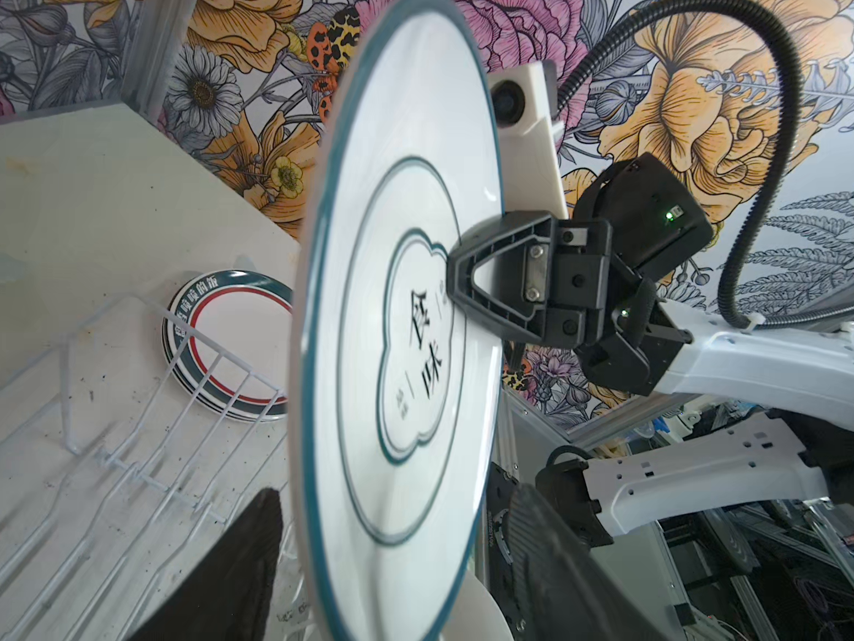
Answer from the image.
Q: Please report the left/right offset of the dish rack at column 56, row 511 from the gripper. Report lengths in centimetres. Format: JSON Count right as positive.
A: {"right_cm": -23.3}
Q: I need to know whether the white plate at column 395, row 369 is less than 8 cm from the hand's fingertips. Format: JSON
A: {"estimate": true}
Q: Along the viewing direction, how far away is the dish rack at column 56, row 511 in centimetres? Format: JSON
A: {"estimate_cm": 25.6}
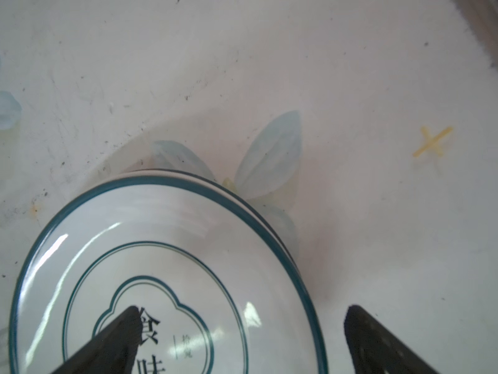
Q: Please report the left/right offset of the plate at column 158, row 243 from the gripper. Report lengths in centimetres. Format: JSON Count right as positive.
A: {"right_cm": -4.7}
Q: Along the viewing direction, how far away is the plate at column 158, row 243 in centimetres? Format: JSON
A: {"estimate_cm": 12.0}
